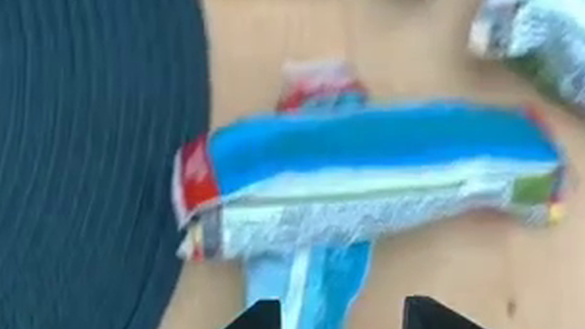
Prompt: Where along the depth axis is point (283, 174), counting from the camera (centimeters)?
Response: Around 16.6 cm.

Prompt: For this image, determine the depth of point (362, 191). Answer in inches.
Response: About 6.8 in from the camera.

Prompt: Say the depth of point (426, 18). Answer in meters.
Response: The camera is 0.228 m from point (426, 18).

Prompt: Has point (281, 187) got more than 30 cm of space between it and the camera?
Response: No

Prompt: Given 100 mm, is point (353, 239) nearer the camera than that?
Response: No

